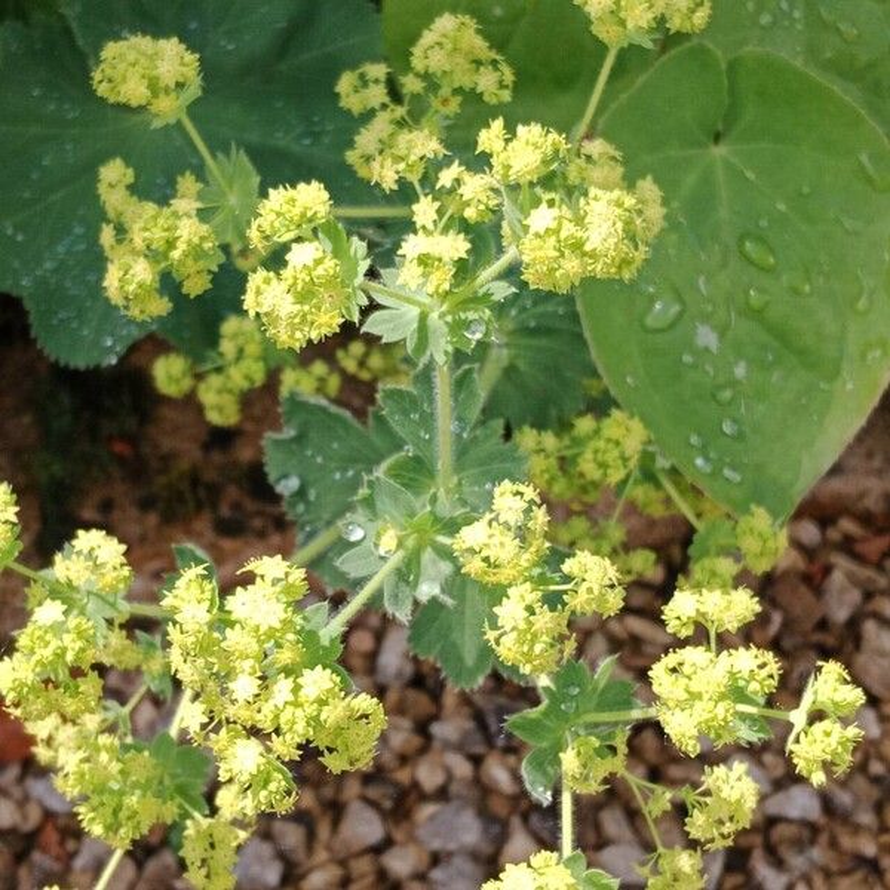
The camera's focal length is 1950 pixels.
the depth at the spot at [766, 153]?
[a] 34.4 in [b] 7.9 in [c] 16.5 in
c
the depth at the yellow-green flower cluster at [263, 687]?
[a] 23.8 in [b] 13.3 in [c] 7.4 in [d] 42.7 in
b
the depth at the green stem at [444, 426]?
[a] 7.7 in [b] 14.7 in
b
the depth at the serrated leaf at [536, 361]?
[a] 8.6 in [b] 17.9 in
b
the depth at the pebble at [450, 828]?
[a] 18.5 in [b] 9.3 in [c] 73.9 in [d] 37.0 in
a
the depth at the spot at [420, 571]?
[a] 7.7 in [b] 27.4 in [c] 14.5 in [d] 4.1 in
c
